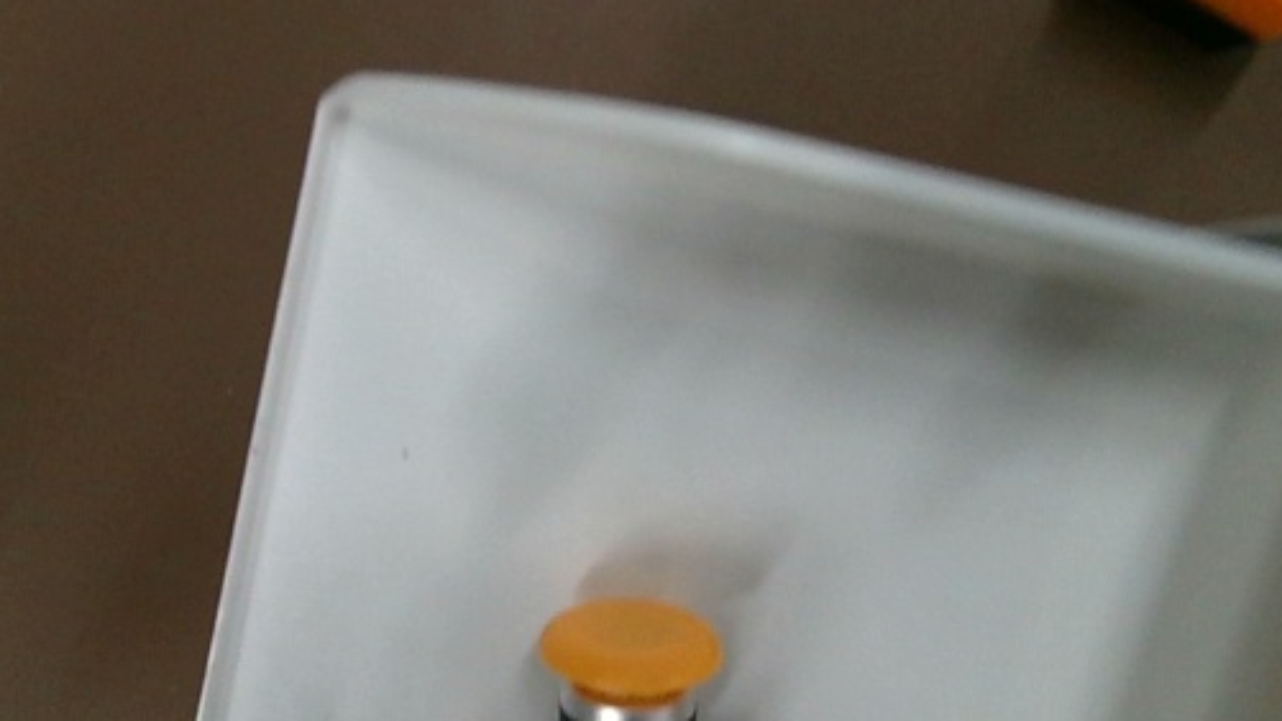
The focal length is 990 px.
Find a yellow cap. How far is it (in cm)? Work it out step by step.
Pixel: (630, 650)
Edges: (541, 651), (722, 651)
Apparent span = 722 - 541 = 181 px
Physical span ~ 4.2 cm
Distance = focal length * physical span / apparent span = 990 * 4.2 / 181 = 23.0 cm
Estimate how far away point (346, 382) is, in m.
0.23
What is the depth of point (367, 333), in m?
0.23
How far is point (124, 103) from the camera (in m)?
0.42
